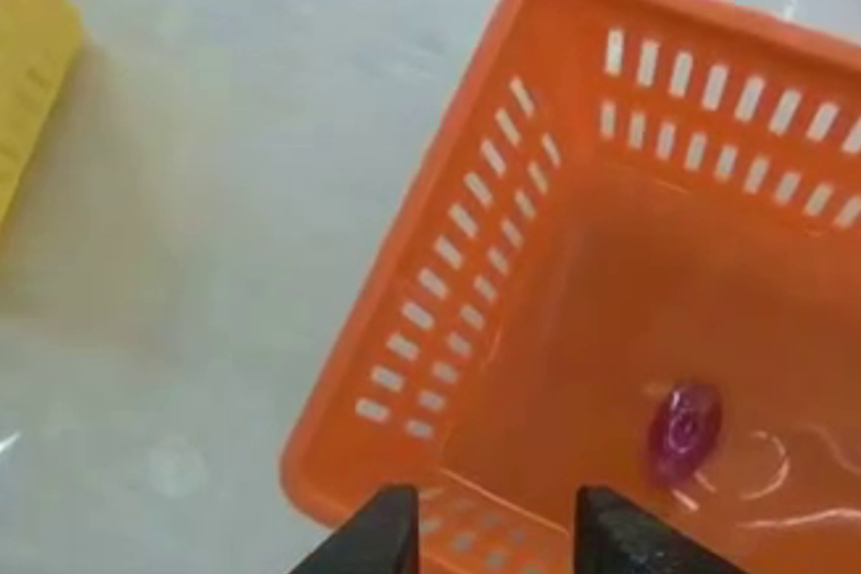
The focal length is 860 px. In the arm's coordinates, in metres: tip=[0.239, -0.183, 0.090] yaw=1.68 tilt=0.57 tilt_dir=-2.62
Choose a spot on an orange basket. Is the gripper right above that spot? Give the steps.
Orange basket: at (835, 396)
Spot straight below the gripper: (578, 533)
Error right in the image ≈ 0.058 m
Error up in the image ≈ 0.031 m
Image right, in the arm's axes = (cos(yaw), sin(yaw)) = (cos(1.68), sin(1.68)) = (-0.109, 0.994)
Image up, in the arm's axes = (-sin(yaw), cos(yaw)) = (-0.994, -0.109)
Move = error right × image right + error up × image up = 0.058 × (-0.109, 0.994) + 0.031 × (-0.994, -0.109) = (-0.037, 0.054) m
New position = tip + move = (0.239, -0.183) + (-0.037, 0.054) = (0.202, -0.129) m
Distance to move = √((-0.037)² + 0.054²) = 0.065 m
Lined up (within 0.02 m)? 0.065 ≥ 0.02, so no
